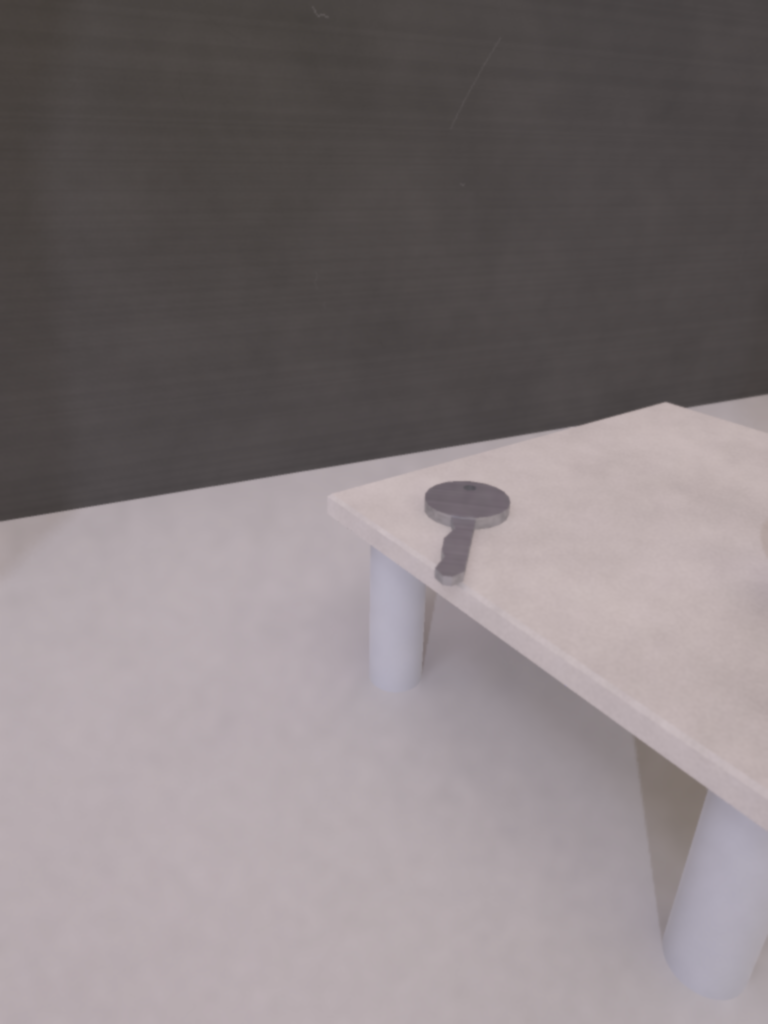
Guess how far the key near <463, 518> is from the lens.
19.9 cm.
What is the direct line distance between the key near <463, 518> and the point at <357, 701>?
7.8 cm.
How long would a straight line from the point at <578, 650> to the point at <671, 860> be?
7.6 cm.
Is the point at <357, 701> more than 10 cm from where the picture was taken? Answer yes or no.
Yes.
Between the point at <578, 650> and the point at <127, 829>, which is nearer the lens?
The point at <578, 650>.
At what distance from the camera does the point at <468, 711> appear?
23.3 cm.
